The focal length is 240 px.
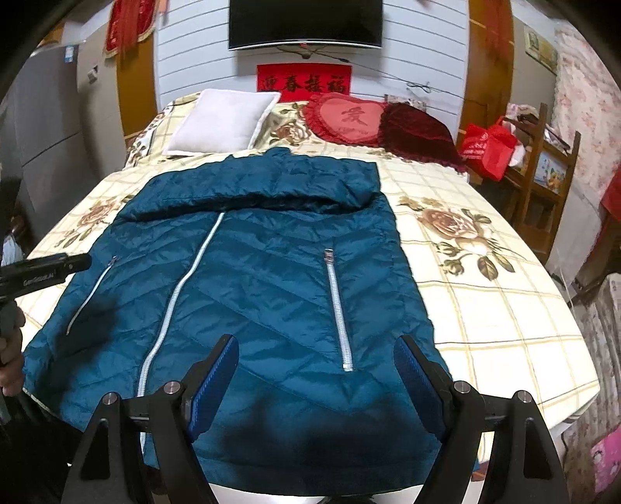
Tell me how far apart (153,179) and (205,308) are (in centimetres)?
45.1

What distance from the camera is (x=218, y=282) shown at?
9.87 inches

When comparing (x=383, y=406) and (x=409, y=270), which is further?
(x=409, y=270)

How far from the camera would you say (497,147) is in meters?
0.758

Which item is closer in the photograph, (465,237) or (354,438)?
(354,438)

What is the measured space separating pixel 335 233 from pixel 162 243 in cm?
25.8

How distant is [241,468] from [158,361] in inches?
4.63

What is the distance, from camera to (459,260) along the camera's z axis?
0.331 m

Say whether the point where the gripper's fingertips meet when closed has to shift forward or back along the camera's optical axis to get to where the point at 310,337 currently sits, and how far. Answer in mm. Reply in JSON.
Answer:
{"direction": "forward", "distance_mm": 78}

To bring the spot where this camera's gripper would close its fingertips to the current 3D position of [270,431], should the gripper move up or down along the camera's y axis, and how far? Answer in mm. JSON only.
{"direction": "down", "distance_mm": 72}

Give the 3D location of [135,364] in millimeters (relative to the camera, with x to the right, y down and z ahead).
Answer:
(-163, 82, 164)

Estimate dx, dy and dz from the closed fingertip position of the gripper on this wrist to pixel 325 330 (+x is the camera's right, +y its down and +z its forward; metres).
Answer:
(0.010, 0.013, 0.085)

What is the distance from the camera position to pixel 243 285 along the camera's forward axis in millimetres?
249

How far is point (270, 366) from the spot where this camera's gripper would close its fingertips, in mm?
72

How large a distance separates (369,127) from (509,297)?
0.983 metres

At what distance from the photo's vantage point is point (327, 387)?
169mm

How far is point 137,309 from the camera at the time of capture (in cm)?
21.3

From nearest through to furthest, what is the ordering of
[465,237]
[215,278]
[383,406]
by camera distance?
[383,406], [215,278], [465,237]

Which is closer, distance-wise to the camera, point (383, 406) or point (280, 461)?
point (280, 461)

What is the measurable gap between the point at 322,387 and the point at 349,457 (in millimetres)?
60

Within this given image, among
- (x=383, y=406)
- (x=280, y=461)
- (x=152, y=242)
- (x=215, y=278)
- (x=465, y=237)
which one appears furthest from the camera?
(x=465, y=237)

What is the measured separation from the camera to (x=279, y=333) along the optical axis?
0.684 ft

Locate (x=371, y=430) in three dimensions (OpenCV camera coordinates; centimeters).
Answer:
(4.2, 11.1, 14.2)

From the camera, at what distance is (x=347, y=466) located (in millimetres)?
123

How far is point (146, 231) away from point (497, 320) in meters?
0.561

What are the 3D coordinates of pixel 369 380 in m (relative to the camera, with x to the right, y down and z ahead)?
(0.045, 0.084, 0.175)

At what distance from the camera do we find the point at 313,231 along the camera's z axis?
0.331 metres
